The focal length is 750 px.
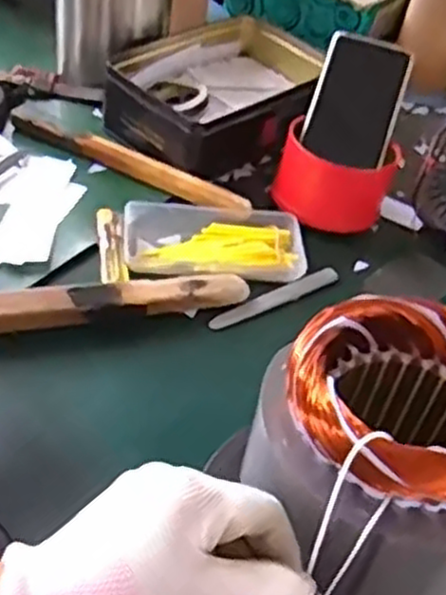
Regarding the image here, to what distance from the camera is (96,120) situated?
80.1 cm

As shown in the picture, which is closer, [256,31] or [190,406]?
[190,406]

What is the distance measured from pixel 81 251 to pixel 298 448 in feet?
1.052

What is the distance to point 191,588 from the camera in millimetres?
315

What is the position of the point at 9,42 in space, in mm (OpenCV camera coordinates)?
(-269, -317, 950)

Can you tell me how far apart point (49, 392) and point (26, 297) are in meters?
0.086

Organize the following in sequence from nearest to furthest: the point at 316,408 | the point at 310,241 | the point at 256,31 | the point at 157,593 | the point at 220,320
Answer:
the point at 157,593
the point at 316,408
the point at 220,320
the point at 310,241
the point at 256,31

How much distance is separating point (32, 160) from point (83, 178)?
5.1 cm

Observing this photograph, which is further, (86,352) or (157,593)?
(86,352)

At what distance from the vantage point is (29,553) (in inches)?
12.79

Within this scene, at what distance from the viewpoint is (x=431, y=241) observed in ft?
2.416

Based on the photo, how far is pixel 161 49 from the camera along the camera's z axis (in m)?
0.811

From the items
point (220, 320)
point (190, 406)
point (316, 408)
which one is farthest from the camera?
point (220, 320)

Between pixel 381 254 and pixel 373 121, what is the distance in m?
0.125

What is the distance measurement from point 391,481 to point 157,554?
115 millimetres

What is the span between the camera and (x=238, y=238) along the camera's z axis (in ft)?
2.211

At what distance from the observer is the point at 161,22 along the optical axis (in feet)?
2.676

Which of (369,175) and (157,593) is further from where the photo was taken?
(369,175)

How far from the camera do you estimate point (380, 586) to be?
380 mm

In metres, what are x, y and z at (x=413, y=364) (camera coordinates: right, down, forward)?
(0.108, 0.039, 0.441)

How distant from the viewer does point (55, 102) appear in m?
0.802

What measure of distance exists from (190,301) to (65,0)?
1.272 ft

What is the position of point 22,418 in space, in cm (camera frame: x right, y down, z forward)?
(-13.8, 8.4, 50.5)
